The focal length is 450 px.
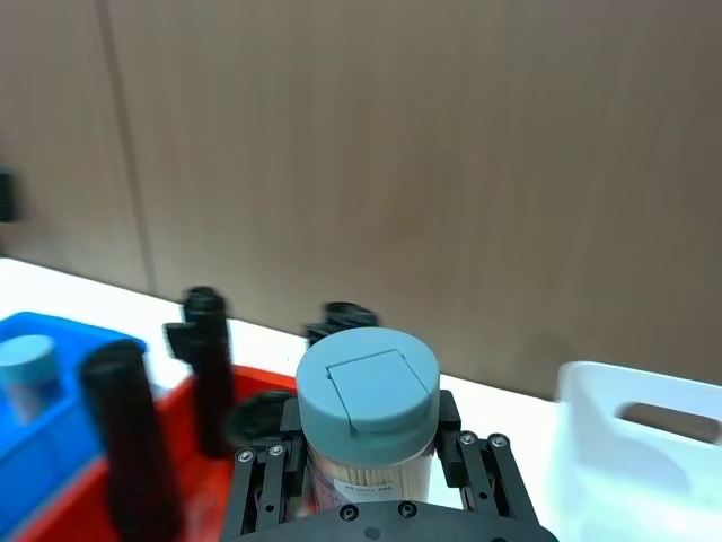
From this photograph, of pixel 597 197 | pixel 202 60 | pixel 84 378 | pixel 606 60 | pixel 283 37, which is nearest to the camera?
pixel 84 378

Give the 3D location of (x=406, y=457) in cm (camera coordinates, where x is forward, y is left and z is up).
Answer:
(12.8, -1.4, -5.4)

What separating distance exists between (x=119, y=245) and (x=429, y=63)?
20.52 inches

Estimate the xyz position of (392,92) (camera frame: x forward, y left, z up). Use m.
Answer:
(0.434, -0.032, 0.176)

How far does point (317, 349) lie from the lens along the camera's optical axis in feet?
0.475

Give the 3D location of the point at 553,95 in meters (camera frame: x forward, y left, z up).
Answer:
(0.383, -0.168, 0.153)

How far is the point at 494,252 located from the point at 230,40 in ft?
1.186

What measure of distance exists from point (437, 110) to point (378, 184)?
0.318 feet

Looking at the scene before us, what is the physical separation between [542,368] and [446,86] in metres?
0.313

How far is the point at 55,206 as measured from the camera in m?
0.683

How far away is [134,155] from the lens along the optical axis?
23.13 inches

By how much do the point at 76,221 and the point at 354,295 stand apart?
465 millimetres

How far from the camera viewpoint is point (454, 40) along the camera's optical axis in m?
0.395

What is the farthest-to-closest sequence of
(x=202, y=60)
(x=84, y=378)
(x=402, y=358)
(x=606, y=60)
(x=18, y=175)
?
(x=18, y=175) → (x=202, y=60) → (x=606, y=60) → (x=84, y=378) → (x=402, y=358)

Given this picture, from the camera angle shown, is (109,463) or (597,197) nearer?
(109,463)

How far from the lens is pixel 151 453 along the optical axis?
29.6cm

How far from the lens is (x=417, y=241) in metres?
0.485

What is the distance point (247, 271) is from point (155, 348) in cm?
15.1

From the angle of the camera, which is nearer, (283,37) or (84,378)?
(84,378)

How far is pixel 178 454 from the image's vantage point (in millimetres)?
391

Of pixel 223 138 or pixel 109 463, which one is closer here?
pixel 109 463

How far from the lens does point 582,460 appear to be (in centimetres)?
39.2

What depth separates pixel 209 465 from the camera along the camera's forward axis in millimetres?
399
